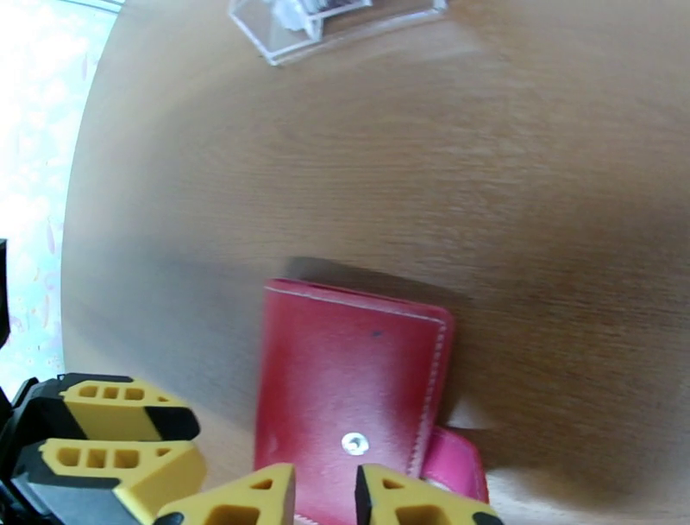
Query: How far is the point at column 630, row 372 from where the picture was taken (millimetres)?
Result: Close to 82 millimetres.
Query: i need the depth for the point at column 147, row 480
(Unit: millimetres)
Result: 90 millimetres, roughly.
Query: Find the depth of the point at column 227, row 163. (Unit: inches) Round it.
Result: Approximately 7 inches.
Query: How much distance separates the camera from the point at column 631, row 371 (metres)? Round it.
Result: Maybe 0.08 metres.
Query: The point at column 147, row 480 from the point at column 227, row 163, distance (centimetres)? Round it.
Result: 16 centimetres
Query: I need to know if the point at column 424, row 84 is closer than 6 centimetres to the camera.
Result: No
